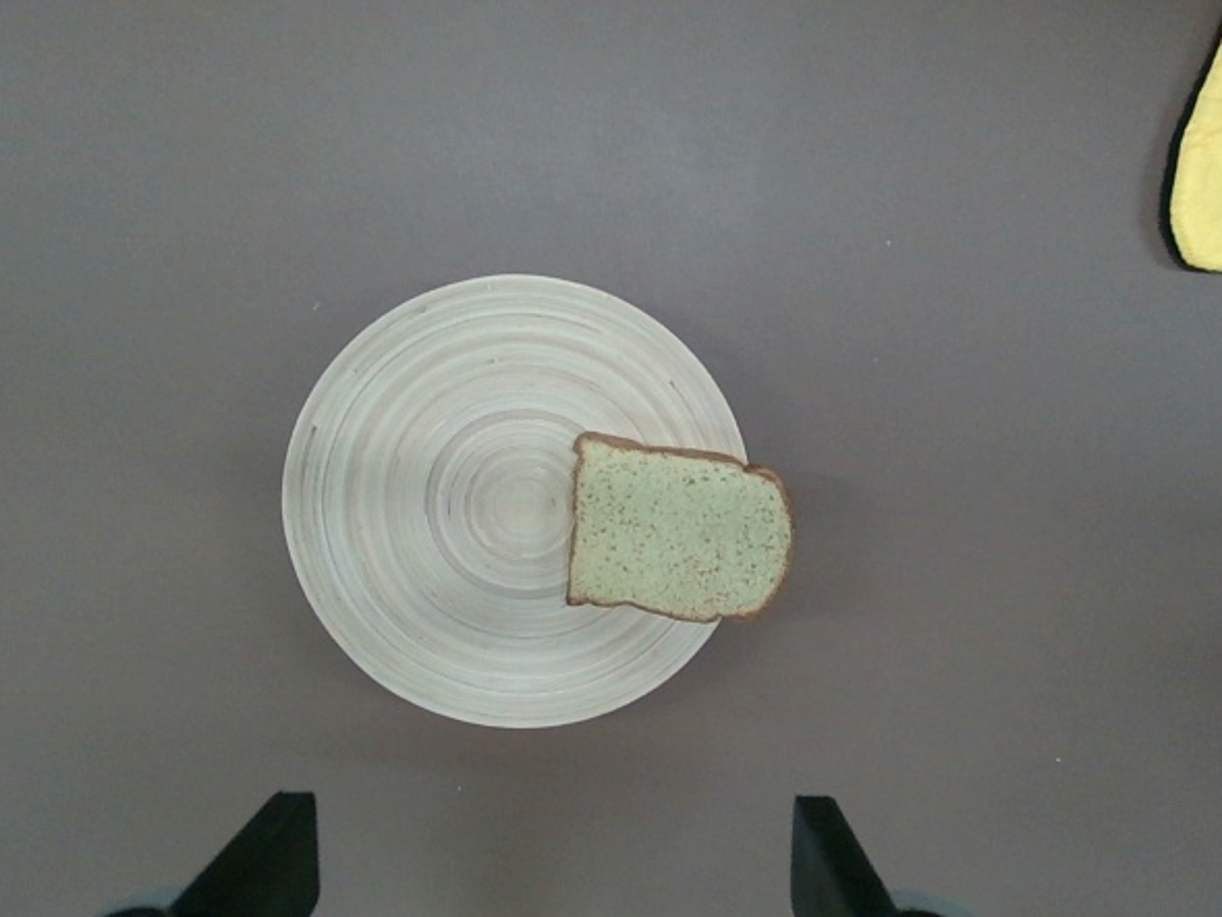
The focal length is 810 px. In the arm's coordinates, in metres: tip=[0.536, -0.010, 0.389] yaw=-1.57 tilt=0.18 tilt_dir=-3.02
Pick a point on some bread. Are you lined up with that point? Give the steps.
Bread: at (679, 530)
Where the gripper would land: (580, 452)
Gap right in the image ≈ 0.062 m
Gap up in the image ≈ -0.047 m
Image right, in the arm's axes = (cos(yaw), sin(yaw)) = (cos(-1.57), sin(-1.57)) = (0.001, -1.000)
Image up, in the arm's axes = (-sin(yaw), cos(yaw)) = (1.000, 0.001)
Move = gap right * image right + gap up * image up = 0.062 * (0.001, -1.000) + (-0.047) * (1.000, 0.001) = (-0.047, -0.062) m
New position = tip + move = (0.536, -0.010) + (-0.047, -0.062) = (0.489, -0.072) m
Length of the move = sqrt((-0.047)^2 + (-0.062)^2) = 0.078 m
Lined up (within 0.02 m)? 0.078 >= 0.02, so no
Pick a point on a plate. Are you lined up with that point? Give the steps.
Plate: at (426, 486)
Where the gripper would land: (580, 452)
Gap right in the image ≈ -0.102 m
Gap up in the image ≈ -0.023 m
Image right, in the arm's axes = (cos(yaw), sin(yaw)) = (cos(-1.57), sin(-1.57)) = (0.001, -1.000)
Image up, in the arm's axes = (-sin(yaw), cos(yaw)) = (1.000, 0.001)
Move = gap right * image right + gap up * image up = -0.102 * (0.001, -1.000) + (-0.023) * (1.000, 0.001) = (-0.023, 0.102) m
New position = tip + move = (0.536, -0.010) + (-0.023, 0.102) = (0.513, 0.092) m
Length of the move = sqrt((-0.023)^2 + 0.102^2) = 0.105 m
Lined up (within 0.02 m)? 0.105 >= 0.02, so no
